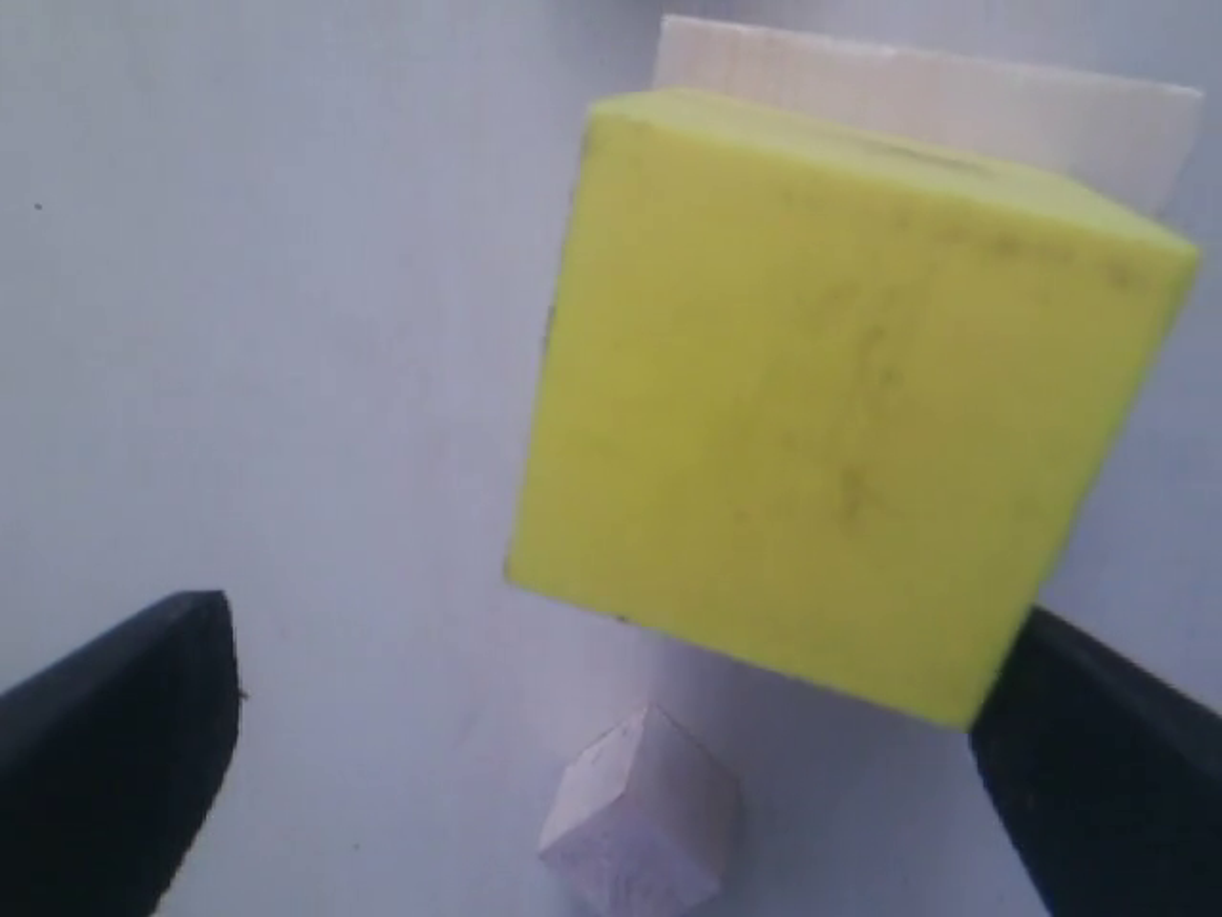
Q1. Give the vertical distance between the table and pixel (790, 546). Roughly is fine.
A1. about 138 millimetres

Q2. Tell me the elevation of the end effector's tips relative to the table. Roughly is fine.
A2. about 136 millimetres

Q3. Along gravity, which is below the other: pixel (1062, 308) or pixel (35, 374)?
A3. pixel (35, 374)

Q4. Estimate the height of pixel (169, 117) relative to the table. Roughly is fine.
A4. about 0 millimetres

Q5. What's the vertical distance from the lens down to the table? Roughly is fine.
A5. about 235 millimetres

